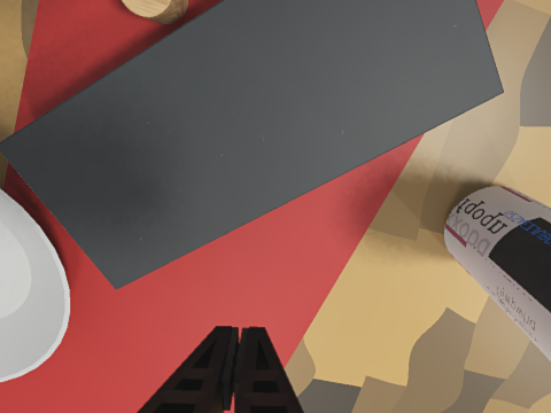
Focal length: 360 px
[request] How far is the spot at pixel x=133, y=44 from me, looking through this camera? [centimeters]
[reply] 18.3 cm
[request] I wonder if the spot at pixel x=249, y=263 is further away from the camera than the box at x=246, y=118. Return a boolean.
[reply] true
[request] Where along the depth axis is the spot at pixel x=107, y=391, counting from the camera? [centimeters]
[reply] 26.8 cm
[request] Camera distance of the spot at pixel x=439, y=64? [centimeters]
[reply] 15.5 cm
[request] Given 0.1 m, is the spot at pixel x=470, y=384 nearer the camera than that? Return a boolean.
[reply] false
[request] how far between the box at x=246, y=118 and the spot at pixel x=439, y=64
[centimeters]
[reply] 8.7 cm
